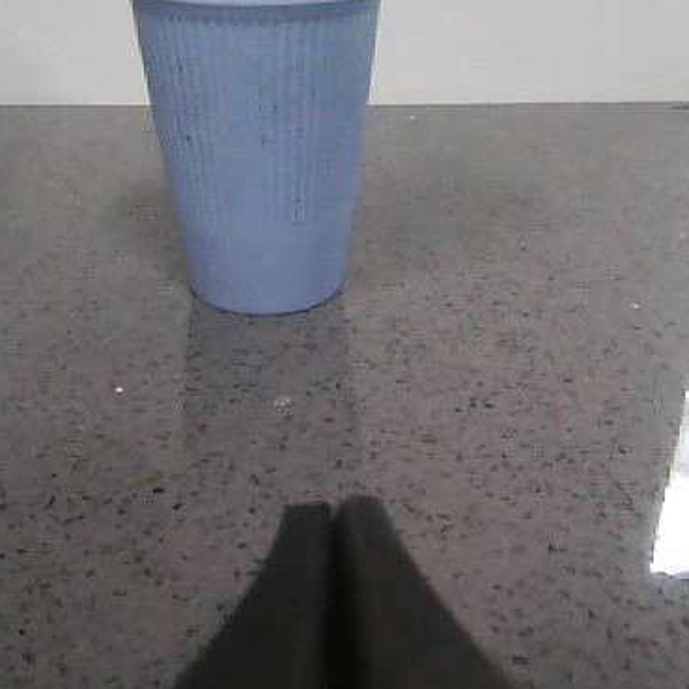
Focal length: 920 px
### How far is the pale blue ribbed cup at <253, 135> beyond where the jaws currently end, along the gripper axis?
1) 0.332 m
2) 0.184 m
2)

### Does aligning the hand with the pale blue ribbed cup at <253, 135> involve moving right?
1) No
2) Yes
1)

